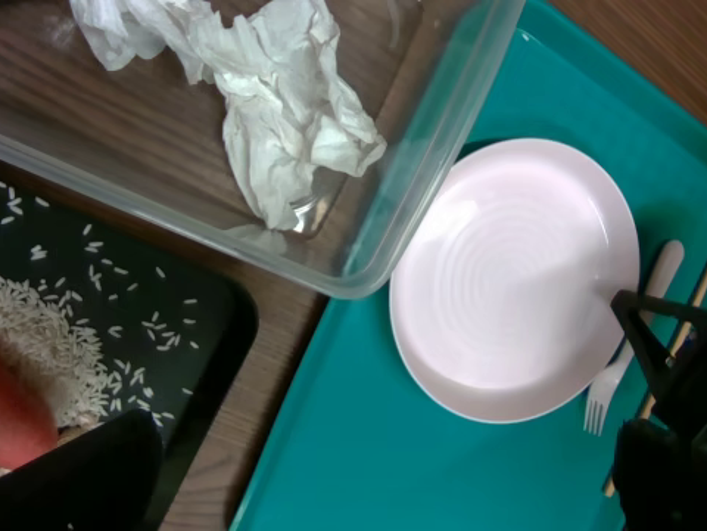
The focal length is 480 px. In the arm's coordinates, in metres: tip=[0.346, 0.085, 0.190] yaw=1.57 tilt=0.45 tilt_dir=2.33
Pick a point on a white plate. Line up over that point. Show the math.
White plate: at (520, 260)
Spot straight below the gripper: (276, 275)
Offset right in the picture ≈ 0.162 m
Offset up in the picture ≈ 0.004 m
Picture right, in the arm's axes = (cos(yaw), sin(yaw)) = (cos(1.57), sin(1.57)) = (0.001, 1.000)
Picture up, in the arm's axes = (-sin(yaw), cos(yaw)) = (-1.000, 0.001)
Move = offset right * picture right + offset up * picture up = 0.162 * (0.001, 1.000) + 0.004 * (-1.000, 0.001) = (-0.004, 0.162) m
Target = tip + move = (0.346, 0.085) + (-0.004, 0.162) = (0.342, 0.247) m
Length of the move = sqrt((-0.004)^2 + 0.162^2) = 0.162 m
Lined up already (within 0.02 m)? 0.162 >= 0.02, so no
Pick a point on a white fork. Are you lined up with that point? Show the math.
White fork: at (604, 384)
Spot straight below the gripper: (276, 275)
Offset right in the picture ≈ 0.241 m
Offset up in the picture ≈ -0.094 m
Picture right, in the arm's axes = (cos(yaw), sin(yaw)) = (cos(1.57), sin(1.57)) = (0.001, 1.000)
Picture up, in the arm's axes = (-sin(yaw), cos(yaw)) = (-1.000, 0.001)
Move = offset right * picture right + offset up * picture up = 0.241 * (0.001, 1.000) + (-0.094) * (-1.000, 0.001) = (0.094, 0.241) m
Target = tip + move = (0.346, 0.085) + (0.094, 0.241) = (0.440, 0.326) m
Length of the move = sqrt(0.094^2 + 0.241^2) = 0.259 m
Lined up (within 0.02 m)? 0.259 >= 0.02, so no
